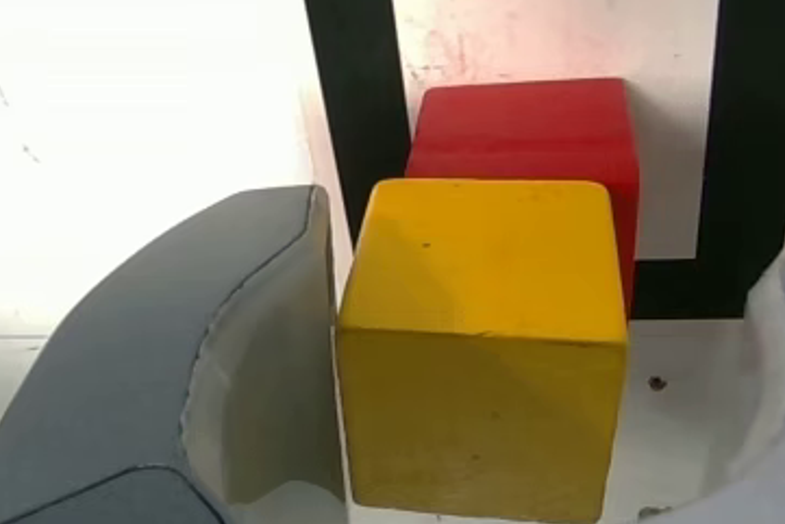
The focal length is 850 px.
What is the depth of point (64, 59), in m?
0.19
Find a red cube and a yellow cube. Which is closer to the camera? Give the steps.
Red cube: at (546, 129), depth: about 15.8 cm
Yellow cube: at (449, 335), depth: about 11.3 cm
Depths: 11.3 < 15.8
Closer to the camera: yellow cube
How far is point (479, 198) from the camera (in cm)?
13.3
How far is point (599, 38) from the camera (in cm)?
16.7
